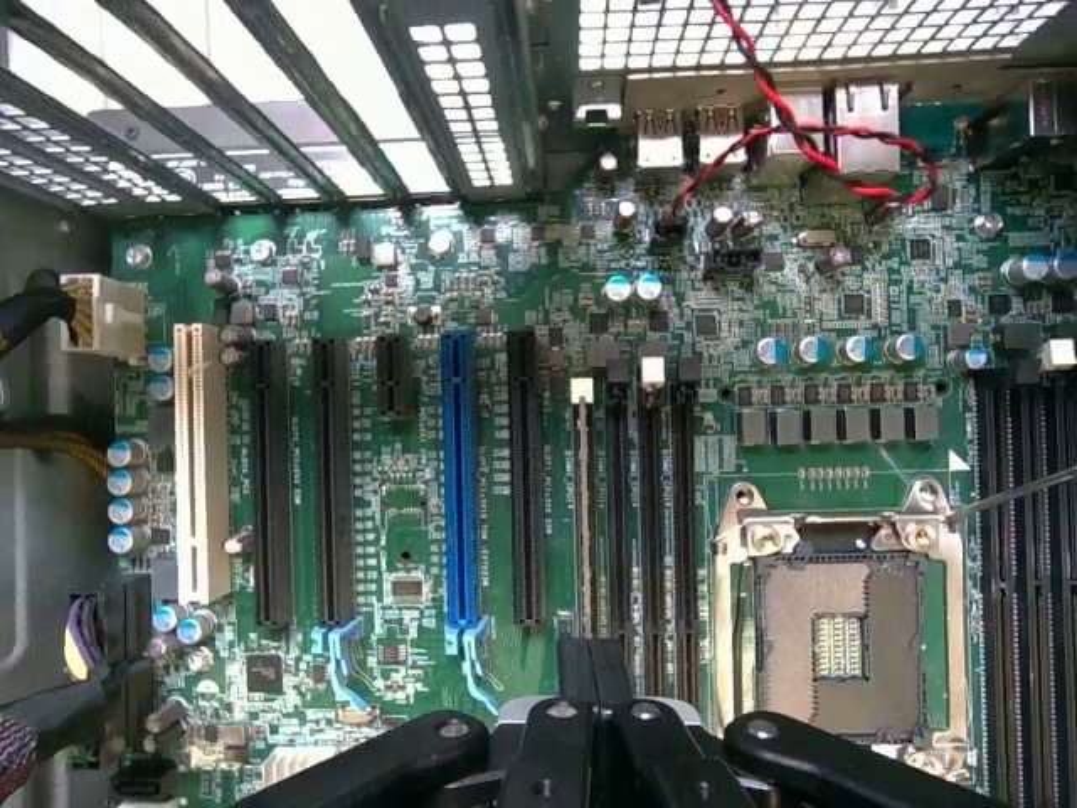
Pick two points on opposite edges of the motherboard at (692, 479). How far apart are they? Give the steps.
Actual span ≈ 28.7 cm
Endpoints: (117, 493), (1046, 472)
Span in pixels = √((1046 − 117)² + (493 − 472)²) = 929 px
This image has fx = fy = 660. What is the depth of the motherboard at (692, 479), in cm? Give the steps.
Distance from the camera = focal length × actual span / span in pixels = 660 × 28.7 / 929 = 20.4 cm
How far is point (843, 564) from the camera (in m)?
0.20
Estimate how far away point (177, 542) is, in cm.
21.5
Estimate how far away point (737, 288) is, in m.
0.21
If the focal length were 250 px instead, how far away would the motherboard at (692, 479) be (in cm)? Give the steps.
Distance from the camera = focal length × actual span / span in pixels = 250 × 28.7 / 929 = 7.7 cm
